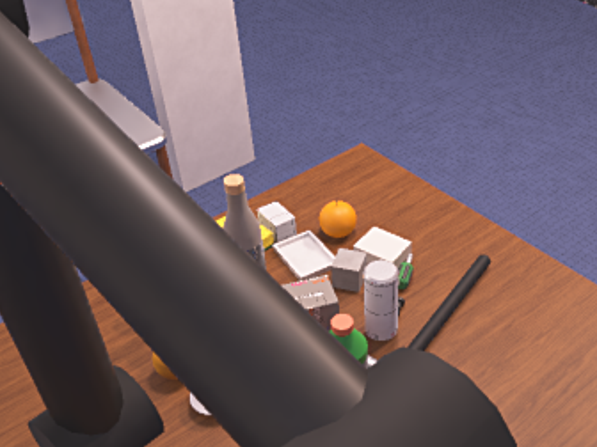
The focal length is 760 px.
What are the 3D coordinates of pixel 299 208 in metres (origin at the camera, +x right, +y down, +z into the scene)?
(0.003, -0.029, 1.501)

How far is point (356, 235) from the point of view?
56.13 inches

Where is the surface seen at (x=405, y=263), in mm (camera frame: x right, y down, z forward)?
(187, 69, 1314)

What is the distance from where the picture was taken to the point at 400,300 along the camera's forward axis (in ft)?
4.12

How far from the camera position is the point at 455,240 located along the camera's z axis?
4.571 feet

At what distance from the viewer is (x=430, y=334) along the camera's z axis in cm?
118.5

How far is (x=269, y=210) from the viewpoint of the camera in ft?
4.69

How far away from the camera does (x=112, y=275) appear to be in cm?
42.5

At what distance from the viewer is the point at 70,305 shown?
733 millimetres

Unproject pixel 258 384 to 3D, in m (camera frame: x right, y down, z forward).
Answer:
(-0.020, 0.079, 0.375)

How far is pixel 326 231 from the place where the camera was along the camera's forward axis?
140.2 cm

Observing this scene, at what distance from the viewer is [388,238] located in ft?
4.48
